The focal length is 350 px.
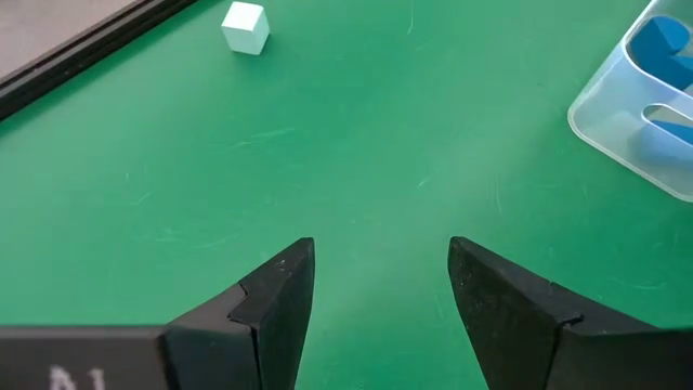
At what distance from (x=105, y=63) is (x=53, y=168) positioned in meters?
0.111

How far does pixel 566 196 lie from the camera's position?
10.76 inches

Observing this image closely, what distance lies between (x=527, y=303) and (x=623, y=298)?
0.244 m

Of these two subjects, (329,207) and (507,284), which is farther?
(329,207)

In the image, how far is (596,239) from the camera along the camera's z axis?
10.24 inches

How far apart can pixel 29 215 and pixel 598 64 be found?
0.500 m

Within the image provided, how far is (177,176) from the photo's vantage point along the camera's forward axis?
28.3 centimetres

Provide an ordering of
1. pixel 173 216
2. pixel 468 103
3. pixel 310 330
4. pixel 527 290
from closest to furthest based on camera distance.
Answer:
pixel 527 290
pixel 310 330
pixel 173 216
pixel 468 103

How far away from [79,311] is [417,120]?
29.3 cm

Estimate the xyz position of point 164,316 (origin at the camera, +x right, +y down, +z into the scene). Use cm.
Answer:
(-12.9, 8.2, 24.2)

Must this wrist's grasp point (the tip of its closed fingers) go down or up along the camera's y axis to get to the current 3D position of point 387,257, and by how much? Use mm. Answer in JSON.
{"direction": "down", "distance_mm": 24}

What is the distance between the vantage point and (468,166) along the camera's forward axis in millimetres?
284

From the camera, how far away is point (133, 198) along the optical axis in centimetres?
27.6

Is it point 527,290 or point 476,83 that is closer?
point 527,290

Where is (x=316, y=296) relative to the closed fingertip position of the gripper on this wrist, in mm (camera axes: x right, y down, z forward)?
(-33, 50, 138)

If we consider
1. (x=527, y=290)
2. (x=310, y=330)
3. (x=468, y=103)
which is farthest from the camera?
(x=468, y=103)

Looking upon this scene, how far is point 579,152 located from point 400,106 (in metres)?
0.153

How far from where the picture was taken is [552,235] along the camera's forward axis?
26.2 cm

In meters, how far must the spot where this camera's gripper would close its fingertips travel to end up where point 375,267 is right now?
0.149

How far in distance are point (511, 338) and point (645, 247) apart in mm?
263

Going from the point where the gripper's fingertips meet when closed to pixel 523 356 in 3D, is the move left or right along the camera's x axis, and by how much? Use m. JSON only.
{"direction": "right", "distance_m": 0.024}

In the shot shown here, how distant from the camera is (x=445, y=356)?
231mm

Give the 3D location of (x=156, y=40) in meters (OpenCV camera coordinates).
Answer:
(-0.187, -0.153, 0.336)

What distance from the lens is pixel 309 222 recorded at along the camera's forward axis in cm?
26.7

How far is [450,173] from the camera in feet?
0.924

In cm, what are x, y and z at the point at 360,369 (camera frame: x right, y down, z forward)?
(0.7, 11.2, 22.9)
